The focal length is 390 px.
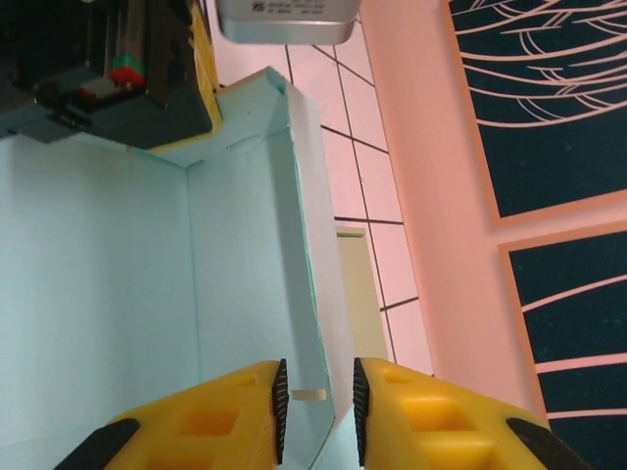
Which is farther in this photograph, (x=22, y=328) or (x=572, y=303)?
(x=572, y=303)

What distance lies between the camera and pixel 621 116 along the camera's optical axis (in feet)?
1.369

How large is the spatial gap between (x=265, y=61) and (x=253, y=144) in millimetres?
169

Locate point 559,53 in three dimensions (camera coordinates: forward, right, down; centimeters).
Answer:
(45.1, 29.0, -21.9)

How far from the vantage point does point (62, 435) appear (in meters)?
0.167

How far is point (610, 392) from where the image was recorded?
0.420m

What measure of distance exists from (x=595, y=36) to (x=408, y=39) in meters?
0.228

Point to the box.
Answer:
(309, 294)

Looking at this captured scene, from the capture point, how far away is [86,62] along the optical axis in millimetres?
100

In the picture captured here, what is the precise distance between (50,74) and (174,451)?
101 mm

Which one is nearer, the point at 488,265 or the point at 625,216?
the point at 625,216

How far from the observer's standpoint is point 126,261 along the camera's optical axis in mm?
208

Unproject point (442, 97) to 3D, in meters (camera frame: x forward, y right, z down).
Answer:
(0.529, 0.177, -0.195)

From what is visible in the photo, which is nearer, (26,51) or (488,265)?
(26,51)

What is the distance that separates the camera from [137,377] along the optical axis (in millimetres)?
199

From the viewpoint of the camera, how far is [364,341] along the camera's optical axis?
304mm

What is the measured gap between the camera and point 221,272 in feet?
0.754

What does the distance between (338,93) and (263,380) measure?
0.425m
